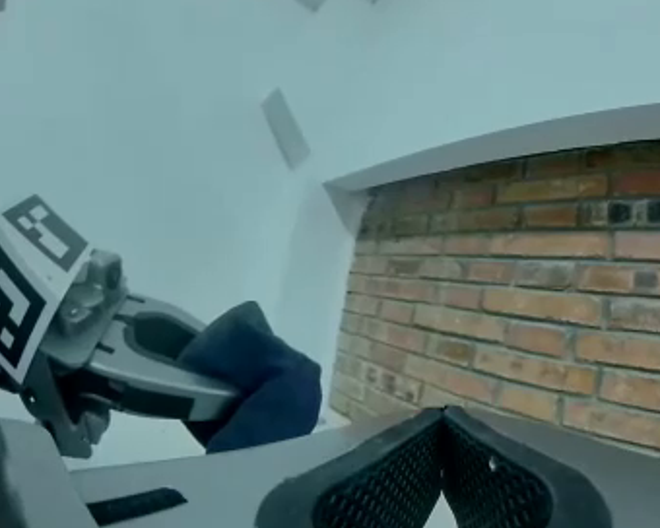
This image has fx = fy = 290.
Depth to the spot at (181, 350), please.
approximately 24.4 centimeters
Guess how far the cloth at (257, 375) is from the lens.
approximately 20.2 centimeters
How much more depth does the spot at (412, 280) have than the spot at (296, 358)?
approximately 49.2 centimeters
